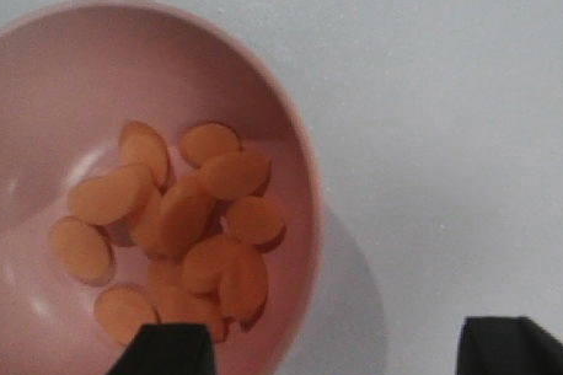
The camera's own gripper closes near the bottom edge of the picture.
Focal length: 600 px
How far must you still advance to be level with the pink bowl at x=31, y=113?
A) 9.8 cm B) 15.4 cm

A) 9.8 cm

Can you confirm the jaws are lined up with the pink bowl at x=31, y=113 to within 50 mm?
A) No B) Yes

A) No

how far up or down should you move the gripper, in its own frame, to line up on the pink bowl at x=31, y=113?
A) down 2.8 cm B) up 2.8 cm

B) up 2.8 cm

